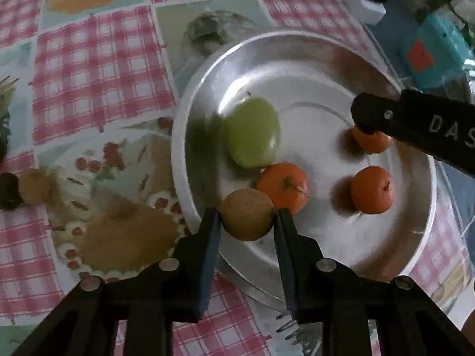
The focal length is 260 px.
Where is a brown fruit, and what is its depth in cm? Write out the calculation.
Position in the image: (247, 215)
Edges: (239, 189), (256, 240)
Apparent size = sqrt((256 - 239)^2 + (240 - 189)^2) = 54 px
Real size ≈ 2.5 cm
Depth = focal length * real size / apparent size = 260 * 2.5 / 54 = 12.0 cm
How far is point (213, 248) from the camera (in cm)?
9.7
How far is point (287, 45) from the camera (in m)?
0.219
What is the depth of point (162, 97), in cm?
19.9
